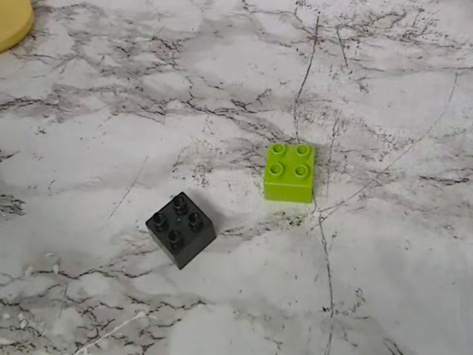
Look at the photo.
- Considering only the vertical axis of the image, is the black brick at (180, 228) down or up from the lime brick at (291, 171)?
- Down
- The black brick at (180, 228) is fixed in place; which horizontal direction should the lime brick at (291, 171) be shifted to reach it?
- Left
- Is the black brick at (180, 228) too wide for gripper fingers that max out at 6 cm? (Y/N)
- N
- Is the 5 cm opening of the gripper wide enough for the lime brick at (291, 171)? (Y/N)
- Y
